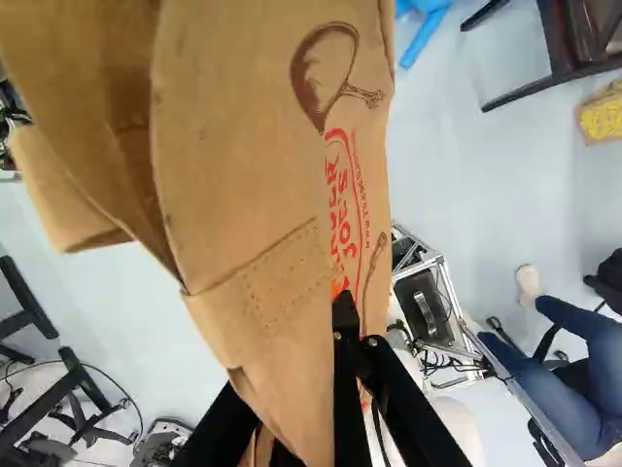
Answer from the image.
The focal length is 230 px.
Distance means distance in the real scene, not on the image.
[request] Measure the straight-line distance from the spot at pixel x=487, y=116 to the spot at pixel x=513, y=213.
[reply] I get 0.52 m.
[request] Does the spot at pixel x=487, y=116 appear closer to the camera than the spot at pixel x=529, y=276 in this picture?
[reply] yes
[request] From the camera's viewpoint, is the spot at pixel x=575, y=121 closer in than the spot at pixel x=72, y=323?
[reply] yes
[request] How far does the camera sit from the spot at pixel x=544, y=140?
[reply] It's about 1.11 m away.
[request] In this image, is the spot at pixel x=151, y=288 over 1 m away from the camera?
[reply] yes
